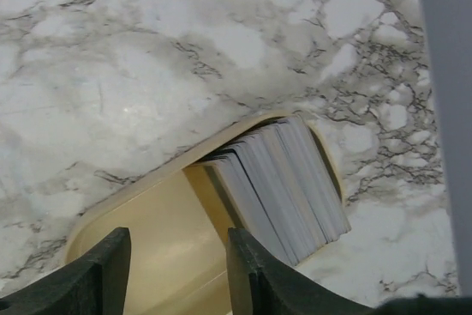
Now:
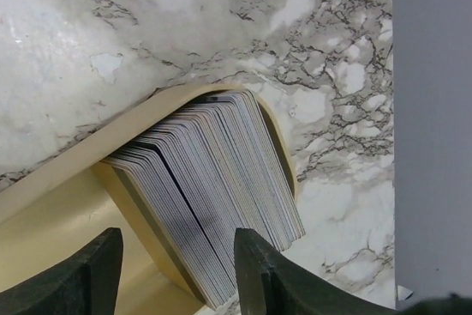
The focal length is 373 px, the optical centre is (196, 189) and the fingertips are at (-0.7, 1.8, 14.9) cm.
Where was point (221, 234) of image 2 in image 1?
[281, 219]
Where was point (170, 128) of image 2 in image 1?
[244, 139]
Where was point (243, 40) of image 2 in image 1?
[299, 88]
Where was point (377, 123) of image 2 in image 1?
[423, 155]
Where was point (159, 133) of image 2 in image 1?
[236, 143]
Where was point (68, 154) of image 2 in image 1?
[170, 163]
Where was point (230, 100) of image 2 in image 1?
[286, 121]
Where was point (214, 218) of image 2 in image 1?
[275, 206]
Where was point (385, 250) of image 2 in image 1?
[447, 277]
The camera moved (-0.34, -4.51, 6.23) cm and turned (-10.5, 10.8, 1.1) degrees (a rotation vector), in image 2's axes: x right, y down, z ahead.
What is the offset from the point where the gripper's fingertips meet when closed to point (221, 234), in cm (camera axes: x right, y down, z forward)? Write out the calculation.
Same point in image 1: (281, 219)
Lens distortion: small
Corrected for the turn = (281, 219) rotated by (10.5, -10.8, -1.1) degrees = (209, 149)
Shift in y = 149 − 234 = -85 px
Pixels from centre = 149 − 189 = -40 px
Depth = (focal length × move down − pixels from centre × move ahead) / shift = (373 × (-4.51) − (-40) × 6.23) / (-85) = (-1682.23 − (-249.2)) / (-85) = -1433.03 / (-85) = 16.9 cm
Right of the camera = (x − centre x) × depth / focal length = (221 − 196) × 16.9 / 373 = 1.1 cm
Down from the camera = (y − centre y) × depth / focal length = (234 − 189) × 16.9 / 373 = 2.0 cm
From the fingertips = (right, down, depth) − fingertips = (1.1, 2.0, 16.9) − (-0.7, 1.8, 14.9) = (1.8, 0.2, 2.0) cm
Is that point where the fingertips would close? maybe
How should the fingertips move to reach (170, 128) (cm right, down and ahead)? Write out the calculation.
Same point in image 1: (244, 139)
Lens distortion: small
Corrected for the turn = (244, 139) rotated by (10.5, -10.8, -1.1) degrees = (172, 67)
Shift in y = 67 − 128 = -61 px
Pixels from centre = 67 − 189 = -122 px
Depth = (focal length × move down − pixels from centre × move ahead) / shift = (373 × (-4.51) − (-122) × 6.23) / (-61) = (-1682.23 − (-760.06)) / (-61) = -922.17 / (-61) = 15.1 cm
Right of the camera = (x − centre x) × depth / focal length = (170 − 196) × 15.1 / 373 = -1.1 cm
Down from the camera = (y − centre y) × depth / focal length = (128 − 189) × 15.1 / 373 = -2.5 cm
From the fingertips = (right, down, depth) − fingertips = (-1.1, -2.5, 15.1) − (-0.7, 1.8, 14.9) = (-0.4, -4.3, 0.2) cm
Is that point where the fingertips would close? no
